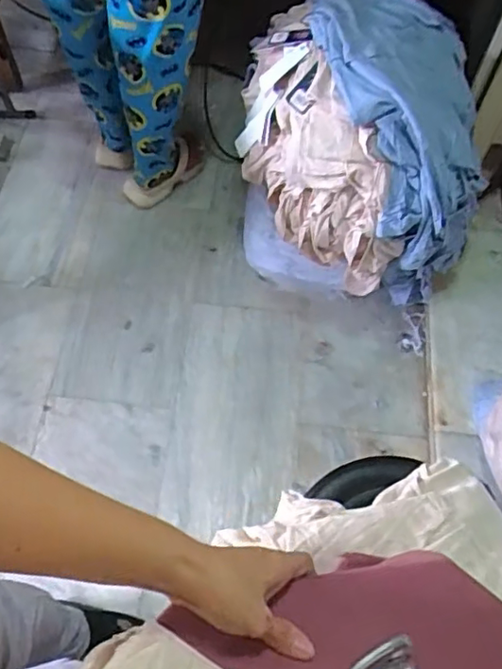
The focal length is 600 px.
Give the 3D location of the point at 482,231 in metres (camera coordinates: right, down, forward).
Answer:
(0.623, -0.276, 1.617)

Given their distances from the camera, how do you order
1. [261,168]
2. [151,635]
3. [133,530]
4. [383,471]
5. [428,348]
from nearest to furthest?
[133,530], [151,635], [383,471], [261,168], [428,348]

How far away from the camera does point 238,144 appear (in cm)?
134.6

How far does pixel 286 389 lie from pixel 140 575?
42.80 inches

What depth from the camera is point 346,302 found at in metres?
1.56

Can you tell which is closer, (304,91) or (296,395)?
(304,91)

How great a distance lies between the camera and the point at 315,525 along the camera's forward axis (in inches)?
30.49

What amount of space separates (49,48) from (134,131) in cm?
77.4

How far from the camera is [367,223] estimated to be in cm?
120.1

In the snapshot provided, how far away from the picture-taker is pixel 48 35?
1913mm

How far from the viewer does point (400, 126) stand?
1.12 metres

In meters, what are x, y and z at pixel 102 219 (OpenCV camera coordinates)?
(-0.405, -0.314, 1.644)

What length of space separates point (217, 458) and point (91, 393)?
339 millimetres

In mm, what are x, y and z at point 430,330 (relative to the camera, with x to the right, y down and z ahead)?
(435, -10, 1459)

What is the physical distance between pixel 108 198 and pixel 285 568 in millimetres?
1378

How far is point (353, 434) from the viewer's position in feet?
4.68

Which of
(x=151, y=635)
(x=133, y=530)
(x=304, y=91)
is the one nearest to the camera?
(x=133, y=530)

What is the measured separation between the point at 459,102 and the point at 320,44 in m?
0.31

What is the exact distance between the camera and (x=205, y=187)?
5.625 ft

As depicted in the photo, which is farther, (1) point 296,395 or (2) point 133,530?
(1) point 296,395

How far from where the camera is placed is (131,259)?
1.60m

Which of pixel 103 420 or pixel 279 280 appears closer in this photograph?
pixel 103 420

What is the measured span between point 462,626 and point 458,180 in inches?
35.69
